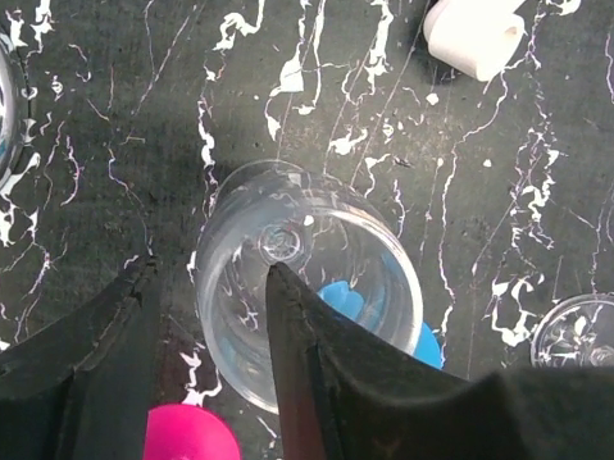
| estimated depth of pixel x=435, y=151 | 32.8 cm |
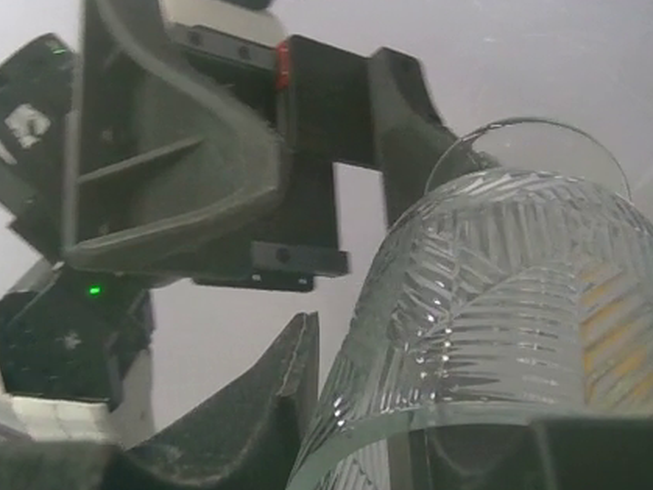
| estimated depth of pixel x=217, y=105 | 16.7 cm |
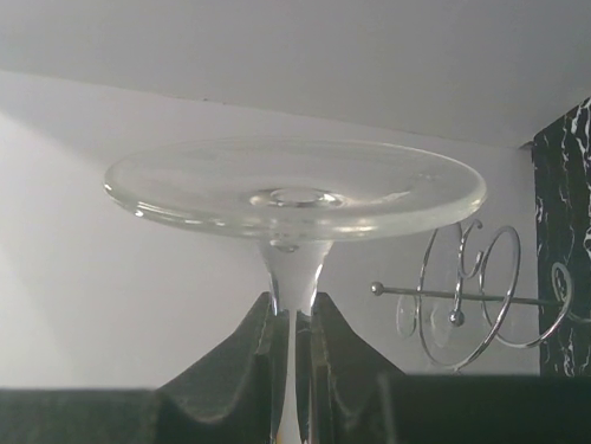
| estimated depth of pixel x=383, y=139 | 81.7 cm |
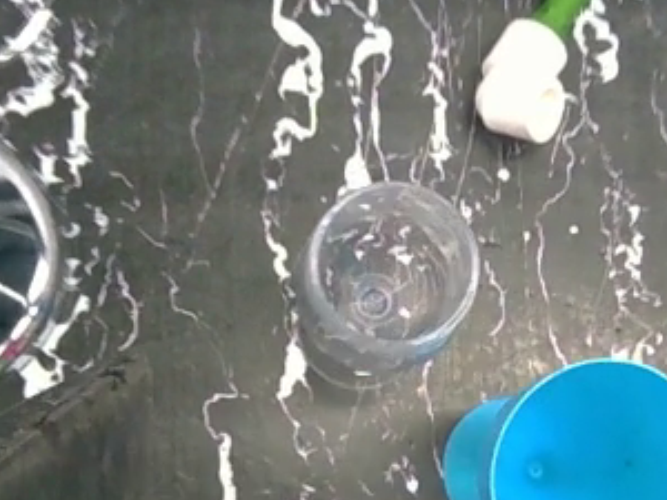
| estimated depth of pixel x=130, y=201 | 51.3 cm |
